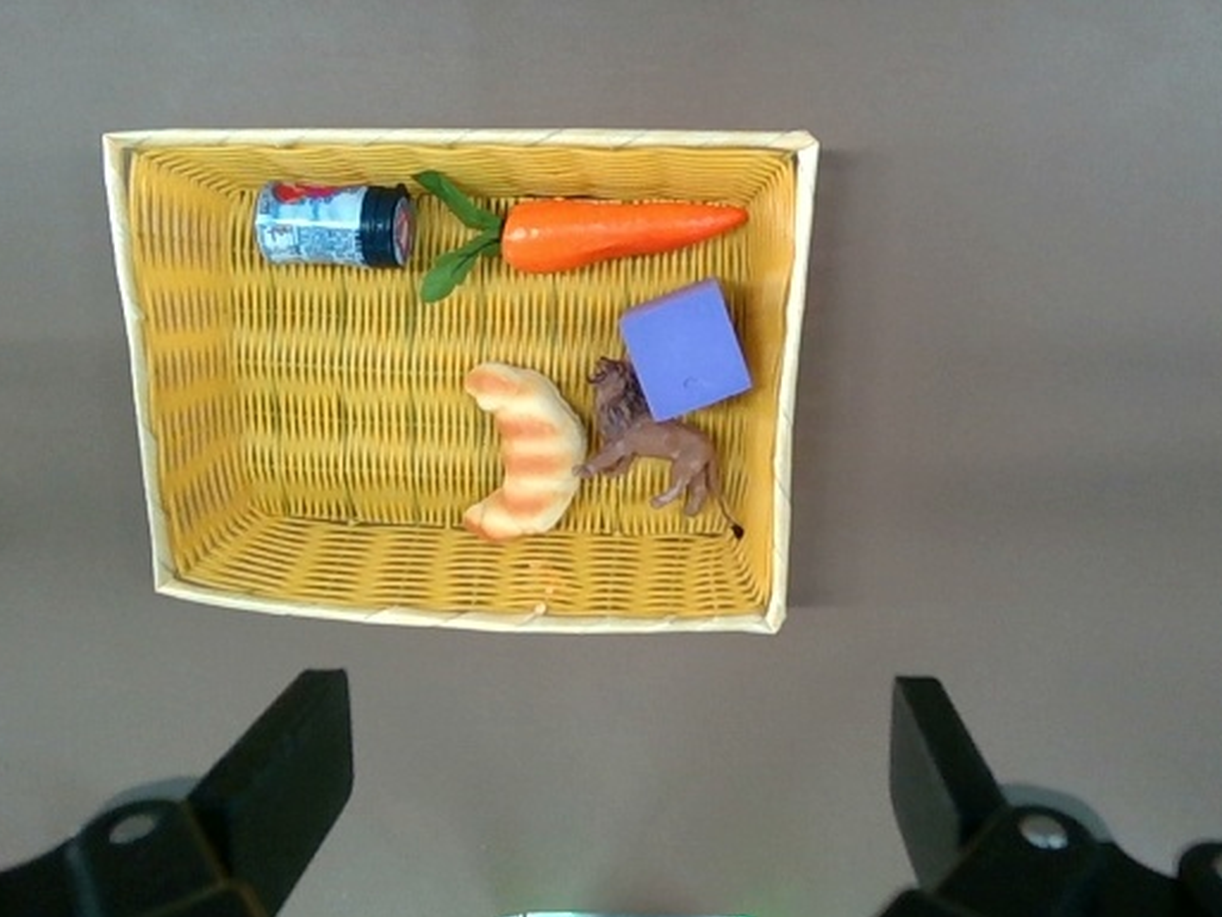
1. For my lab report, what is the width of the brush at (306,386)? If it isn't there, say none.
none
2. How broad is the yellow basket at (460,144)? If it isn't there, say none.
around 386 mm
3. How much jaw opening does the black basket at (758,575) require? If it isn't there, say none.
none
